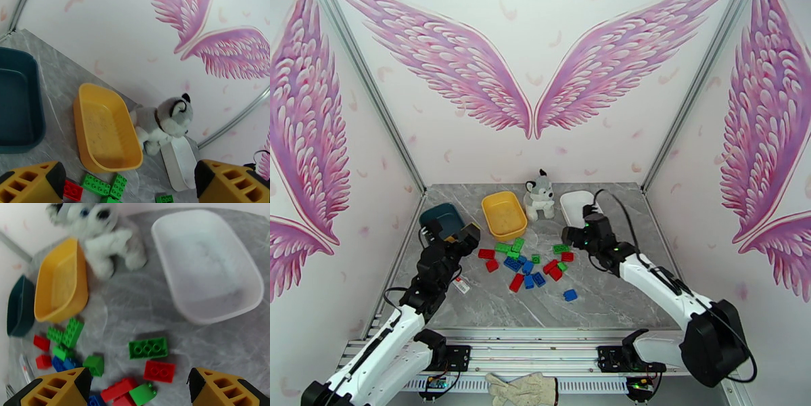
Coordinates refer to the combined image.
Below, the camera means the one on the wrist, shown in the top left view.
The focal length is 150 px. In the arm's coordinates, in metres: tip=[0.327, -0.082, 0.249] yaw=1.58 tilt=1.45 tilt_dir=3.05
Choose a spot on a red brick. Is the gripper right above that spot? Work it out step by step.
Red brick: at (72, 191)
Spot straight below the gripper: (46, 199)
Offset right in the picture ≈ 0.045 m
Offset up in the picture ≈ 0.037 m
Picture right, in the arm's axes = (cos(yaw), sin(yaw)) = (cos(1.58), sin(1.58)) = (-0.009, 1.000)
Picture up, in the arm's axes = (-sin(yaw), cos(yaw)) = (-1.000, -0.009)
Move = offset right * picture right + offset up * picture up = 0.045 * (-0.009, 1.000) + 0.037 * (-1.000, -0.009) = (-0.037, 0.045) m
New position = tip + move = (0.327, -0.082) + (-0.037, 0.045) = (0.290, -0.037) m
Length of the move = sqrt((-0.037)^2 + 0.045^2) = 0.058 m
Lined up (within 0.02 m)? 0.058 >= 0.02, so no
